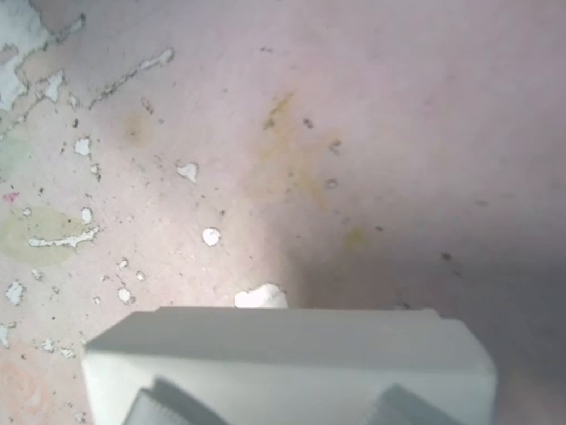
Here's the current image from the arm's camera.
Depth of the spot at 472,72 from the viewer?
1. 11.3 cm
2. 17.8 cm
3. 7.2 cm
1
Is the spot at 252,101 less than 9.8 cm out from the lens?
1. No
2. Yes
1
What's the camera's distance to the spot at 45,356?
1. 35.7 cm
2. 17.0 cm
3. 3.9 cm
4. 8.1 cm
2
